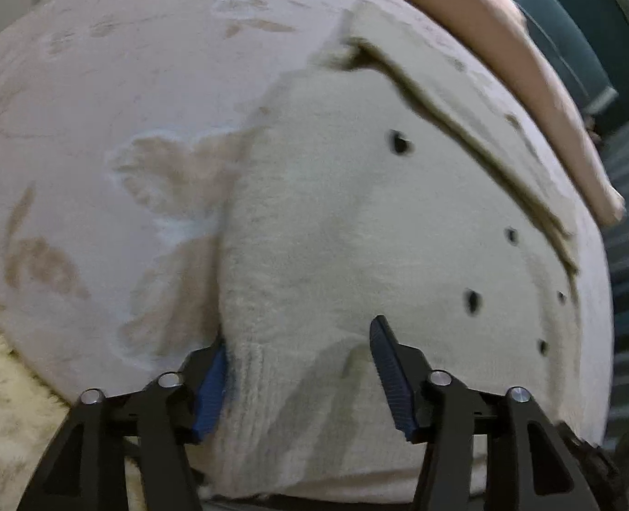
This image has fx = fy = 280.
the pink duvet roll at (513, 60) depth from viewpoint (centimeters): 49.5
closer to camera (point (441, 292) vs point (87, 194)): point (87, 194)
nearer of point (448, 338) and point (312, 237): point (312, 237)
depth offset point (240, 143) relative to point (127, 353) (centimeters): 5.3
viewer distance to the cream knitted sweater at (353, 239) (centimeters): 14.5
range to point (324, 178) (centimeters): 14.9
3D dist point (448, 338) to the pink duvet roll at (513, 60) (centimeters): 83.0
